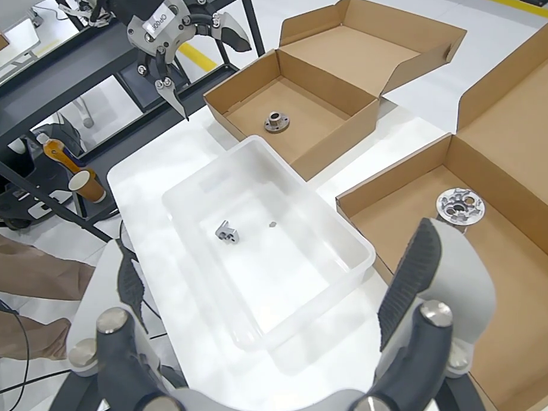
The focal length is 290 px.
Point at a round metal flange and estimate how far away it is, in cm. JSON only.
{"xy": [275, 121], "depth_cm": 60.5}
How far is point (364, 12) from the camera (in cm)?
66.1
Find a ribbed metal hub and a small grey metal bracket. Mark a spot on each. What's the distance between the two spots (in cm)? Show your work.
Ribbed metal hub: pixel (460, 205), depth: about 37.8 cm
Small grey metal bracket: pixel (228, 232), depth: about 48.9 cm
Offset in the image plane: about 33.4 cm
Depth offset = 48.9 - 37.8 = 11.1 cm
Straight-line distance = sqrt(offset in the image plane^2 + depth offset^2) = sqrt(33.4^2 + 11.1^2) = 35.2 cm
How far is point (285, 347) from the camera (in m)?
0.40
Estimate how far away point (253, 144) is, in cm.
50.1
